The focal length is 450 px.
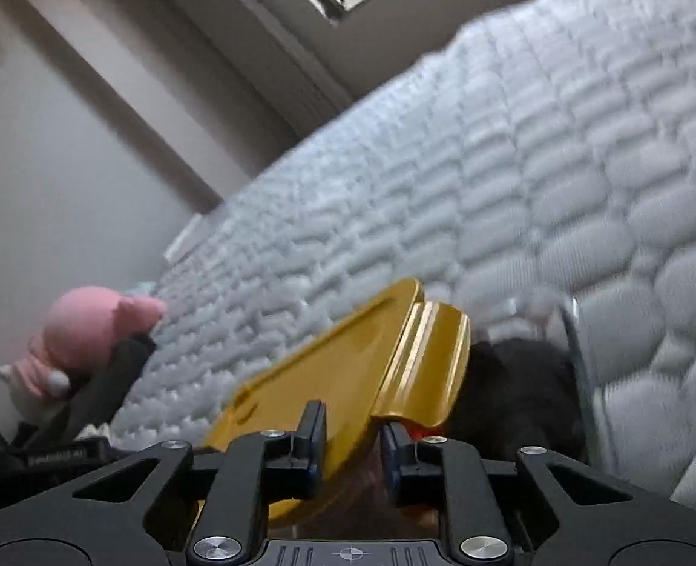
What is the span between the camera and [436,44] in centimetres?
180.8

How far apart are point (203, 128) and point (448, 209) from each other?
1.671 m

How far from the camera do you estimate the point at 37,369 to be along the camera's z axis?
0.866 meters

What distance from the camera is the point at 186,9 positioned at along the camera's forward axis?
1.864 metres

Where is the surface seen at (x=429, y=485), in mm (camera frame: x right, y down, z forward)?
(17, 42, 87)

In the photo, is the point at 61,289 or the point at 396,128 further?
the point at 61,289

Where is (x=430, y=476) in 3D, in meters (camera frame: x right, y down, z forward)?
(0.017, 0.040, 0.087)

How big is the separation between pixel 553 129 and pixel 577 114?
0.032 m

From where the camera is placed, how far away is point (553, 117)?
0.436 m

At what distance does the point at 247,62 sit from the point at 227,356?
1.899 m

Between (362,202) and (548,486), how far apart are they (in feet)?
1.899

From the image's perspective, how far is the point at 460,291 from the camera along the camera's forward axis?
340 millimetres

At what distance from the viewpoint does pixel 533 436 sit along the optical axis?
143 millimetres

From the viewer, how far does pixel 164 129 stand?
63.94 inches

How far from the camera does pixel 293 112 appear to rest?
214.1cm

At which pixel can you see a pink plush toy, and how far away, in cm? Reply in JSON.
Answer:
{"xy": [89, 332], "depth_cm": 91.9}

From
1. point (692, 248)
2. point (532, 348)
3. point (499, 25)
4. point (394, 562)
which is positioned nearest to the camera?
point (394, 562)

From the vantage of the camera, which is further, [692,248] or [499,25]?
[499,25]

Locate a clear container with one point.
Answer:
(579, 368)

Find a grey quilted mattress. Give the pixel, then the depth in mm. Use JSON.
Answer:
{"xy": [652, 180], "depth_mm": 270}
